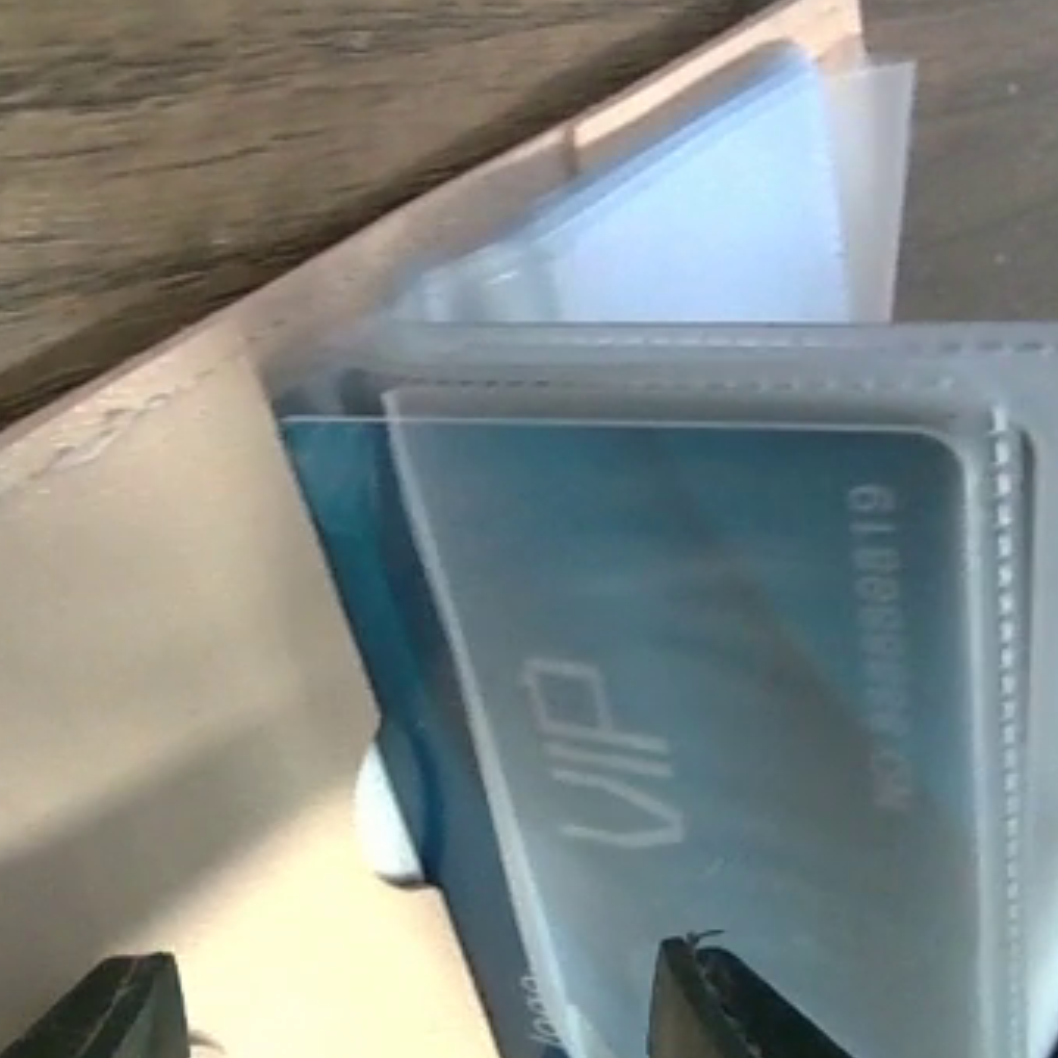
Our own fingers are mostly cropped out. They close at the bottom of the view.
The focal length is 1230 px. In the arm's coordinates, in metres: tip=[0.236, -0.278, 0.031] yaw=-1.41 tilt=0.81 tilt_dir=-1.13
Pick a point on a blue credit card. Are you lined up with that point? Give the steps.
Blue credit card: at (666, 647)
Spot straight below the gripper: (245, 925)
Error right in the picture ≈ 0.014 m
Error up in the picture ≈ 0.030 m
Picture right, in the arm's axes = (cos(yaw), sin(yaw)) = (cos(-1.41), sin(-1.41)) = (0.160, -0.987)
Picture up, in the arm's axes = (-sin(yaw), cos(yaw)) = (0.987, 0.160)
Move = error right * picture right + error up * picture up = 0.014 * (0.160, -0.987) + 0.030 * (0.987, 0.160) = (0.032, -0.009) m
New position = tip + move = (0.236, -0.278) + (0.032, -0.009) = (0.268, -0.287) m
Length of the move = sqrt(0.032^2 + (-0.009)^2) = 0.033 m
Lined up (within 0.02 m)? 0.033 >= 0.02, so no
